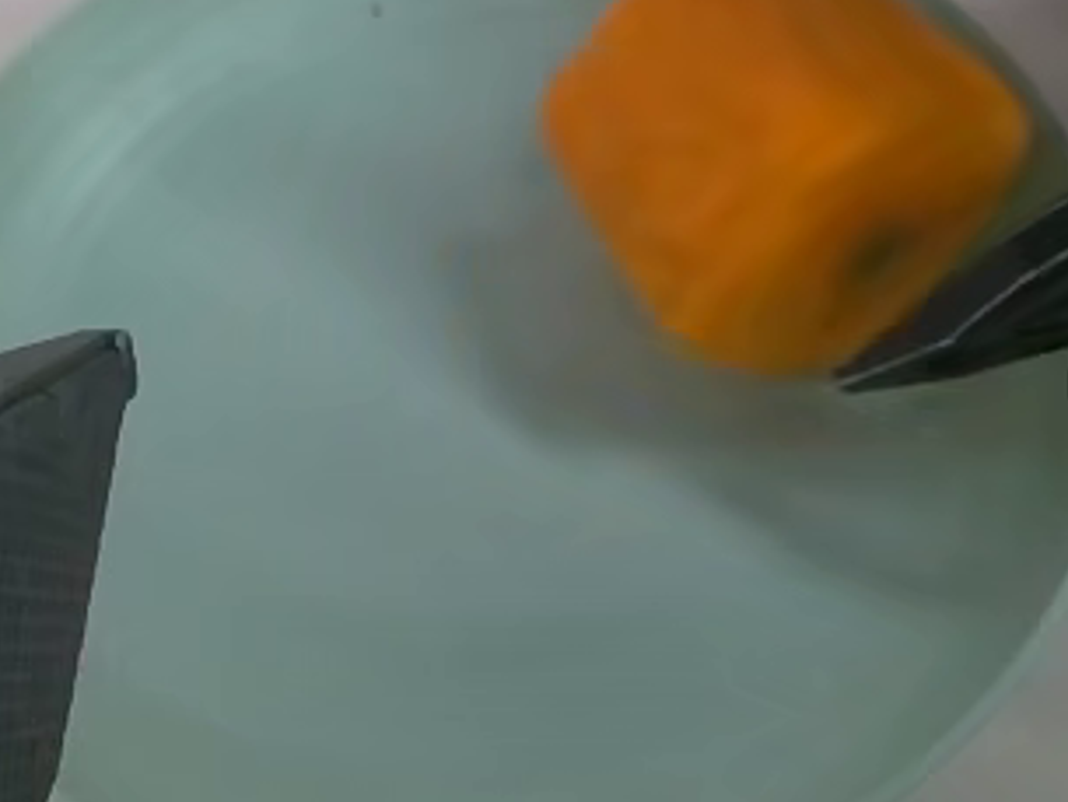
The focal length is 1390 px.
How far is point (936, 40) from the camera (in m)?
0.18
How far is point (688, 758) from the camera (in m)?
0.18
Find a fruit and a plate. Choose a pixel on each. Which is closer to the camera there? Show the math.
Fruit: at (782, 148), depth ~ 16.8 cm
Plate: at (271, 586), depth ~ 19.7 cm
Comparison: 16.8 < 19.7
Answer: fruit
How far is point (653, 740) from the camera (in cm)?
18.0
